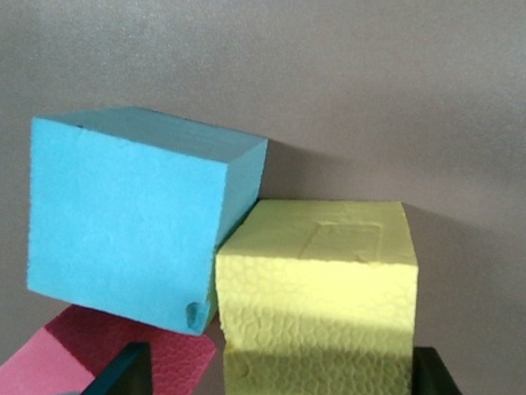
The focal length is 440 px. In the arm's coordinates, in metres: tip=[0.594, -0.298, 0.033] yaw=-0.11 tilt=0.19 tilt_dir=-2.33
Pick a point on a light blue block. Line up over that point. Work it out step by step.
Light blue block: pixel (140, 191)
Spot straight below the gripper: (282, 369)
Error right in the image ≈ -0.037 m
Error up in the image ≈ 0.071 m
Image right, in the arm's axes = (cos(yaw), sin(yaw)) = (cos(-0.11), sin(-0.11)) = (0.994, -0.110)
Image up, in the arm's axes = (-sin(yaw), cos(yaw)) = (0.110, 0.994)
Move = error right × image right + error up × image up = -0.037 × (0.994, -0.110) + 0.071 × (0.110, 0.994) = (-0.029, 0.075) m
Target = tip + move = (0.594, -0.298) + (-0.029, 0.075) = (0.565, -0.223) m
Length of the move = √((-0.029)² + 0.075²) = 0.080 m
Lined up before moving (within 0.02 m)? 0.080 ≥ 0.02, so no
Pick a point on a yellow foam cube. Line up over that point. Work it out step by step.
Yellow foam cube: pixel (318, 276)
Spot straight below the gripper: (282, 369)
Error right in the image ≈ 0.017 m
Error up in the image ≈ 0.048 m
Image right, in the arm's axes = (cos(yaw), sin(yaw)) = (cos(-0.11), sin(-0.11)) = (0.994, -0.110)
Image up, in the arm's axes = (-sin(yaw), cos(yaw)) = (0.110, 0.994)
Move = error right × image right + error up × image up = 0.017 × (0.994, -0.110) + 0.048 × (0.110, 0.994) = (0.022, 0.046) m
Target = tip + move = (0.594, -0.298) + (0.022, 0.046) = (0.616, -0.252) m
Length of the move = √(0.022² + 0.046²) = 0.051 m
Lined up before moving (within 0.02 m)? 0.051 ≥ 0.02, so no
